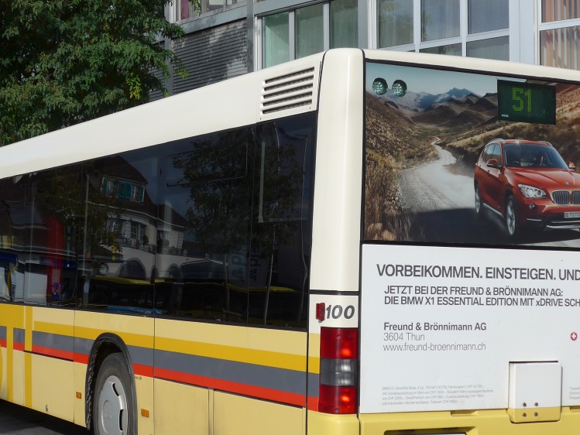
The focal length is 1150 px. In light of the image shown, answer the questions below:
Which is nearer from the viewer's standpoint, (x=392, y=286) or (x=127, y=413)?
(x=392, y=286)

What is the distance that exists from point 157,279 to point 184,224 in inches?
22.7

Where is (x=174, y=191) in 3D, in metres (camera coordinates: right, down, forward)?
(-0.83, -0.19, 8.26)

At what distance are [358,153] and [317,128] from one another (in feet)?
1.01

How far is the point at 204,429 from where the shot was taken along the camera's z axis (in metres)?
7.61

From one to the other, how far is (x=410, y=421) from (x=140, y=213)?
3157 mm

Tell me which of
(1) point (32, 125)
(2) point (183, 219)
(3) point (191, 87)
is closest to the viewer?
(2) point (183, 219)

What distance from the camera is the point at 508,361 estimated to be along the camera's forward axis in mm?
6920

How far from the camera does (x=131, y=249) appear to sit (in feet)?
29.2

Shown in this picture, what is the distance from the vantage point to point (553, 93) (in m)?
7.26

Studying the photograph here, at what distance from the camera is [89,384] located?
31.2 ft

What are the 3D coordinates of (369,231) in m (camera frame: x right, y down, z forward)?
(0.45, 0.08, 6.49)

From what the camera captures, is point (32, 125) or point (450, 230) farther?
point (32, 125)

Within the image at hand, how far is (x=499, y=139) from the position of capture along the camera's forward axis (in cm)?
698

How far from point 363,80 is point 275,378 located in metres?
1.84

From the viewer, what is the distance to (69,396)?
9.92m

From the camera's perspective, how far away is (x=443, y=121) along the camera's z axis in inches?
269

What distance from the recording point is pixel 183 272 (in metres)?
8.06

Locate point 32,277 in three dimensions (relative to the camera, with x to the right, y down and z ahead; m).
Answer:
(-2.46, 0.57, 10.94)

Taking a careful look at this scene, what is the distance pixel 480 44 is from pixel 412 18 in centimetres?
183

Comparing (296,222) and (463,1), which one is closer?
(296,222)

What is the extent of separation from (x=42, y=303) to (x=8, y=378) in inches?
54.1

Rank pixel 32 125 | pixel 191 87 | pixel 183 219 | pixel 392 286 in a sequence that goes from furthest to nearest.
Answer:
pixel 191 87 → pixel 32 125 → pixel 183 219 → pixel 392 286
